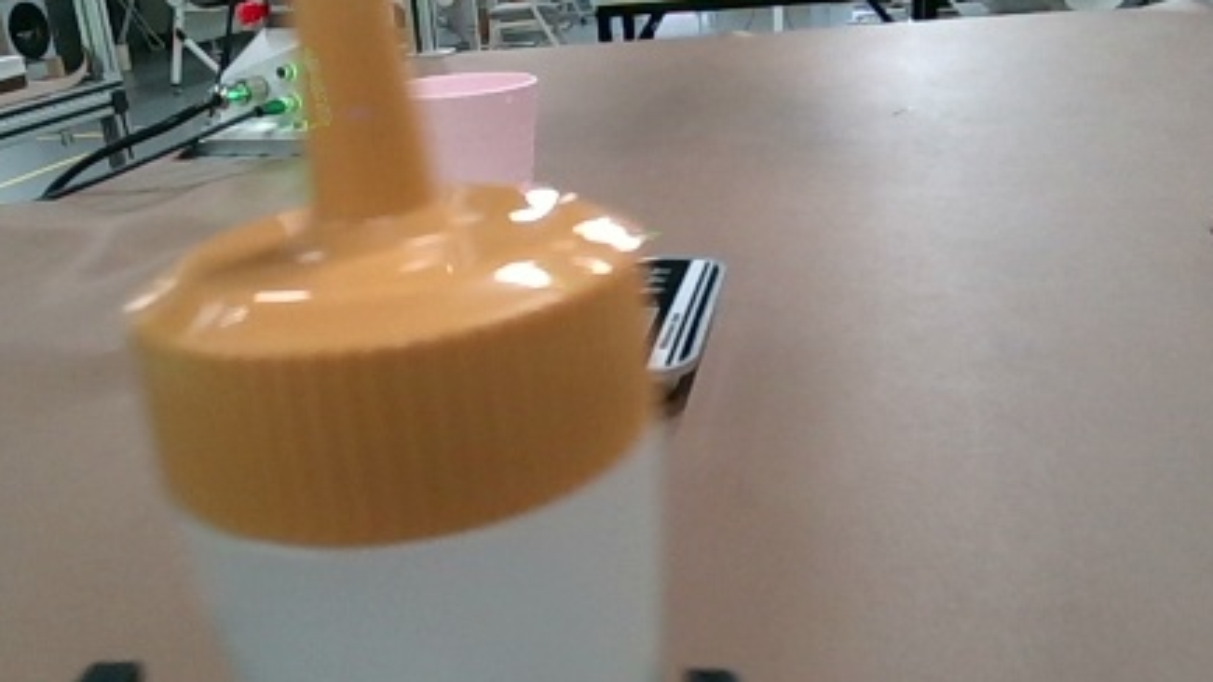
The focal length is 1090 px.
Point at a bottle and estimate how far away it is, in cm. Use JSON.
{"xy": [392, 373], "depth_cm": 10.2}
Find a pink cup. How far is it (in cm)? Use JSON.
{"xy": [479, 115], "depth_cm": 46.2}
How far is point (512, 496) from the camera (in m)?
0.113
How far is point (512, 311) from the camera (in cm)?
10.2
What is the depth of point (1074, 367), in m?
0.430
